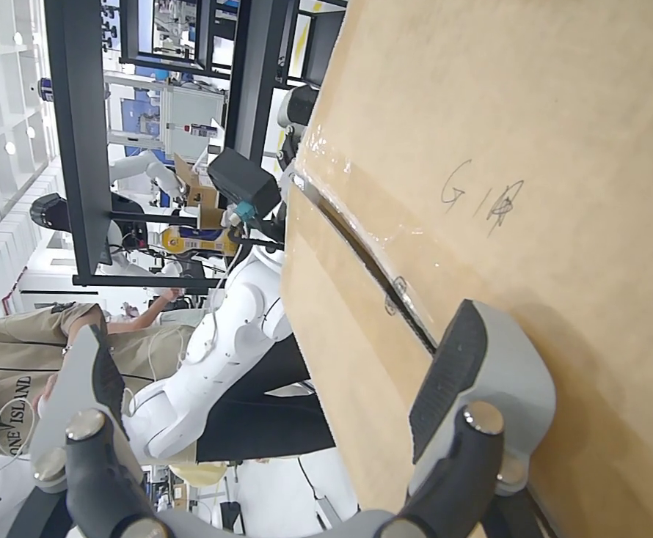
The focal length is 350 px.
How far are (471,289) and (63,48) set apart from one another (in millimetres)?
679

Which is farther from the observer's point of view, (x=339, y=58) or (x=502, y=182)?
(x=339, y=58)

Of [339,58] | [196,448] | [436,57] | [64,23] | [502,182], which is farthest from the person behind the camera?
[196,448]

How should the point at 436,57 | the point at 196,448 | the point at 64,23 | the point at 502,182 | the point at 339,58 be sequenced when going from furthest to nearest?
the point at 196,448 > the point at 64,23 > the point at 339,58 > the point at 436,57 > the point at 502,182

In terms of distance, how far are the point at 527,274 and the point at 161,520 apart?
0.109 metres

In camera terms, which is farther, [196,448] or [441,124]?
[196,448]

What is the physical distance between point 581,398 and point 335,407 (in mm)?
138

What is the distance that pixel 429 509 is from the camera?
2.43 inches

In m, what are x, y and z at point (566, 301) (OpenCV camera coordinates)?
(0.063, 0.009, 0.096)

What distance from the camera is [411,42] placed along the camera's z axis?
164 mm

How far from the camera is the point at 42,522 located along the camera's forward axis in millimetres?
60

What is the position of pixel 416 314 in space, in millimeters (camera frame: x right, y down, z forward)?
(35, 19, 142)

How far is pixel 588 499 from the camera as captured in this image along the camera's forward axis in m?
0.086

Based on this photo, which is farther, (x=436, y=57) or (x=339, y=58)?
(x=339, y=58)

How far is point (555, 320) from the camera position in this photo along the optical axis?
0.324 feet

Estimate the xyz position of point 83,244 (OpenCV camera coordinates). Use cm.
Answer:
(-47.3, -4.5, 65.0)

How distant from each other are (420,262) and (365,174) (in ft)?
0.214

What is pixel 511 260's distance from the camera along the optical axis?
0.367ft

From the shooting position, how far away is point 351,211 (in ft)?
0.641

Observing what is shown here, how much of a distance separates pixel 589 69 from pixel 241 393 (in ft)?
2.584

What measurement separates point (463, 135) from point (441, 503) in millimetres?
118

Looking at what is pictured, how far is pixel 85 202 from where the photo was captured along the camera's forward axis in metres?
0.635

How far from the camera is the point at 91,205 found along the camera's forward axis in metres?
0.676
